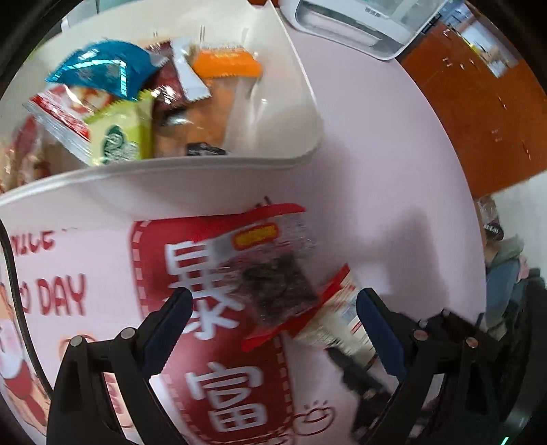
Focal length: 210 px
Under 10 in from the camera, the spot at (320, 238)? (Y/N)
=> Y.
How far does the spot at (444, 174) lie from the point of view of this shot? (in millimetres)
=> The spot at (444, 174) has a depth from the camera of 250 mm.
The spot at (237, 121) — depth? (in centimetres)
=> From the viewpoint of this photo, the spot at (237, 121) is 13.8 cm away.
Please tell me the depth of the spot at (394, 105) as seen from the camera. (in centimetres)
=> The spot at (394, 105) appears at a camera distance of 24.8 cm.
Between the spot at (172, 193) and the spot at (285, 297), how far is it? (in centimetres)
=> The spot at (285, 297) and the spot at (172, 193) are 9.7 cm apart.
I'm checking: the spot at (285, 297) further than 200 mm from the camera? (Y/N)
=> N.
